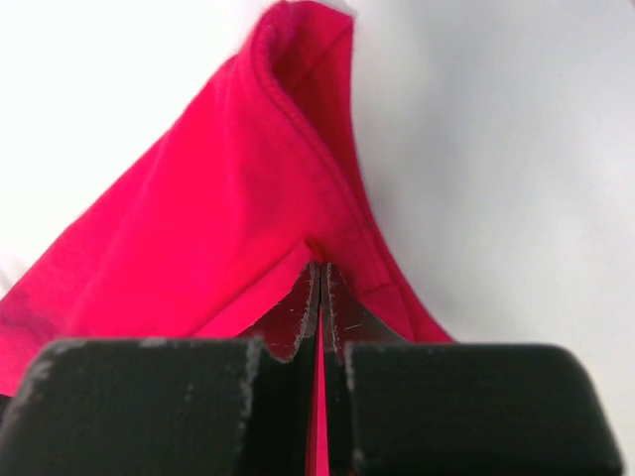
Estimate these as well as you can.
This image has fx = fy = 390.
Question: What depth does the camera see the spot at (x=293, y=38) at?
Answer: 14.7 centimeters.

Question: How far would I have to move to get from the spot at (x=458, y=38) to the spot at (x=559, y=254) in a straight line?
Answer: 9.1 centimeters.

Question: So how far away from us is the spot at (x=531, y=199) in this picture?
Answer: 14.6 centimeters.

